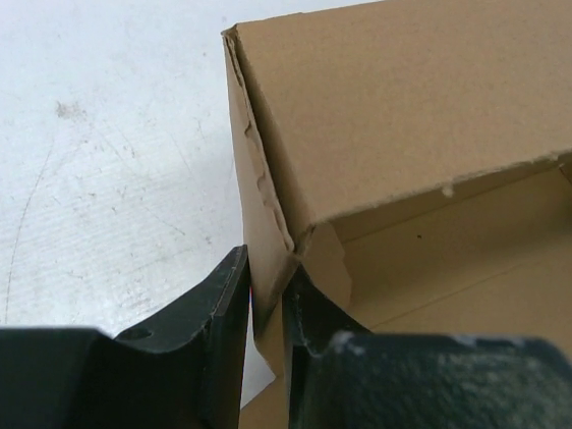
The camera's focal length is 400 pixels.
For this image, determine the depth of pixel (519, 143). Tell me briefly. About 10.6 centimeters from the camera.
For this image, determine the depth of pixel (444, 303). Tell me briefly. About 25.2 centimeters from the camera.
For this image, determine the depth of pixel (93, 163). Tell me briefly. About 26.3 centimeters from the camera.
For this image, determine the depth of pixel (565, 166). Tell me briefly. About 28.2 centimeters from the camera.
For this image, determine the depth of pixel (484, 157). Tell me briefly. About 10.3 centimeters from the camera.
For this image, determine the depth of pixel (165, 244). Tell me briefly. About 25.3 centimeters from the camera.
